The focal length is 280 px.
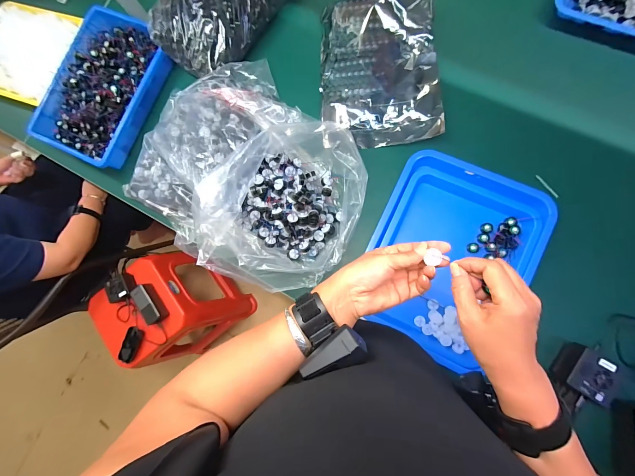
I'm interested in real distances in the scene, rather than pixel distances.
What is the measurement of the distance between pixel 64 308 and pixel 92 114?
0.703 metres

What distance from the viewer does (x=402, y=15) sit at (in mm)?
600

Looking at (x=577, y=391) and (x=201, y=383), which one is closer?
(x=201, y=383)

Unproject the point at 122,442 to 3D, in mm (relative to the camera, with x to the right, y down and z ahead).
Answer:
(-162, 170, 230)

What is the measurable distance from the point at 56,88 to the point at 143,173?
36.7cm

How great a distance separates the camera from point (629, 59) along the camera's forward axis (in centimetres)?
59.9

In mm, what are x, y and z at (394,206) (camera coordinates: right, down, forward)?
(160, -64, 573)

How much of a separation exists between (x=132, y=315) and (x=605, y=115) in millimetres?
1475

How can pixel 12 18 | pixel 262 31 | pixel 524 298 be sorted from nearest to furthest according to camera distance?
pixel 524 298 < pixel 262 31 < pixel 12 18

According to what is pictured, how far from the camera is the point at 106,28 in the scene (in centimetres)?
72.3

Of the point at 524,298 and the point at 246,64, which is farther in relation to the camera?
the point at 246,64

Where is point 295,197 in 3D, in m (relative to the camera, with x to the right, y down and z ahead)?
(-0.042, -0.078, 0.532)

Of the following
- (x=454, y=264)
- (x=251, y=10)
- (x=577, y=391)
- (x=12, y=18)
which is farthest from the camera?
(x=12, y=18)

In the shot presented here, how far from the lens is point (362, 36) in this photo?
0.613m

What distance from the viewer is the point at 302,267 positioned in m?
0.570

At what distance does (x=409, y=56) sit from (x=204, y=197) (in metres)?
0.525

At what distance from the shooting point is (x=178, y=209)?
62.8cm

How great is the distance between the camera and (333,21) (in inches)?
24.76

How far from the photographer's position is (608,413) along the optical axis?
50.9cm

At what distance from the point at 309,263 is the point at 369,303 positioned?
0.924ft

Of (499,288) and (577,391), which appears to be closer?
(499,288)

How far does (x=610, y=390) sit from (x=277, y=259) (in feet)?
2.073

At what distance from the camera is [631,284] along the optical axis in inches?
21.05
